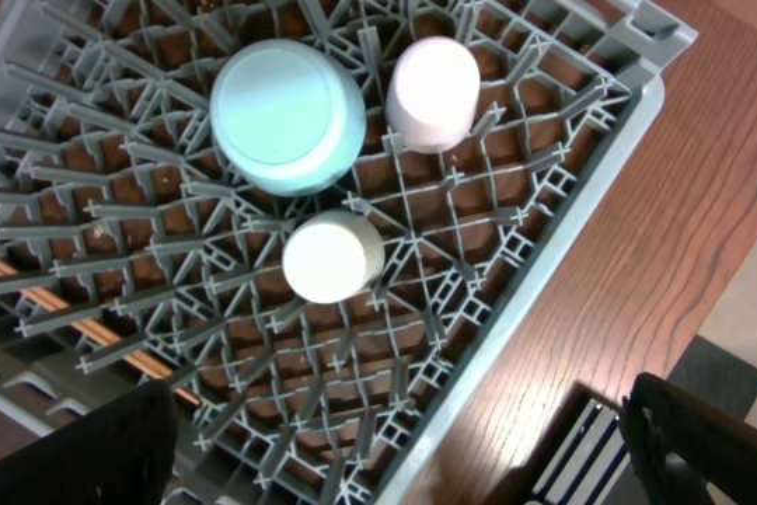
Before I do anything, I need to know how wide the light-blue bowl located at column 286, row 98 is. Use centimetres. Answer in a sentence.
The true width of the light-blue bowl located at column 286, row 98 is 11.2cm.
